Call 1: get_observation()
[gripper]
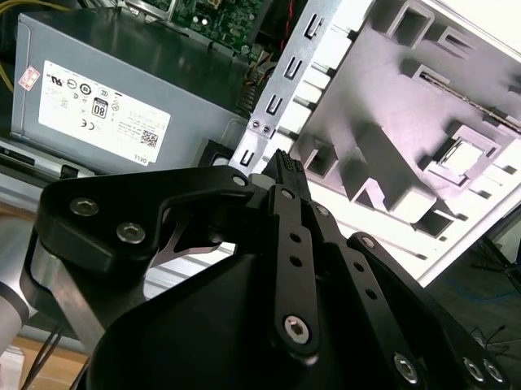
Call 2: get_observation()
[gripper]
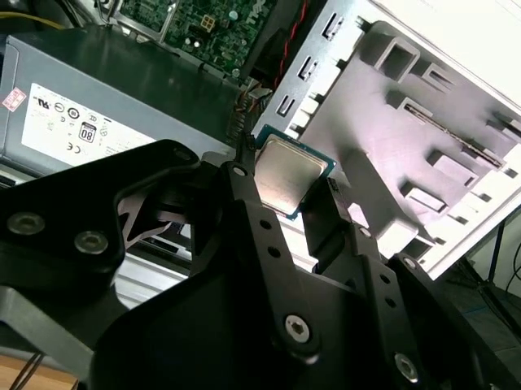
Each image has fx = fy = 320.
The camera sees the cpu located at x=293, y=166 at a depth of 145 mm.
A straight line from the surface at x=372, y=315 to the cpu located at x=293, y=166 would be 80 mm long.
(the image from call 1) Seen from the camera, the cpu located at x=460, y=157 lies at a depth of 359 mm.
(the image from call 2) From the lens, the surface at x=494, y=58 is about 316 mm away.
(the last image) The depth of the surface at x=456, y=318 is 94 mm.
